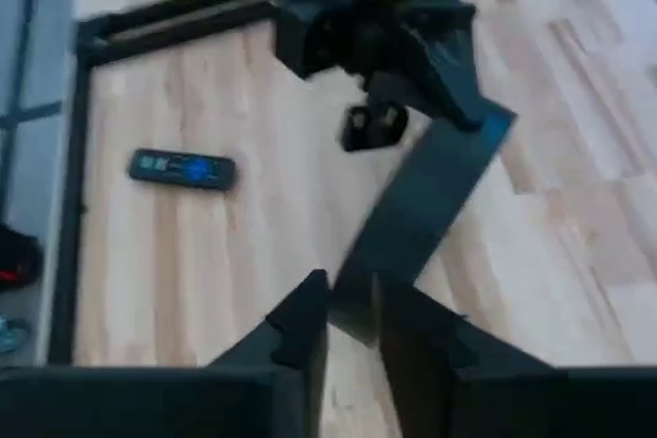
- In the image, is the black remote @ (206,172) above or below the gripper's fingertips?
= above
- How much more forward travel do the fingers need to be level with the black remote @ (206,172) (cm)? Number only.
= 36.0
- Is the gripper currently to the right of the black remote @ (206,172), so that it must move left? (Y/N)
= Y
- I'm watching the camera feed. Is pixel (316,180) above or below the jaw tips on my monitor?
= above
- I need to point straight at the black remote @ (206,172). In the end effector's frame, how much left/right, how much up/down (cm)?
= left 14.3, down 4.7
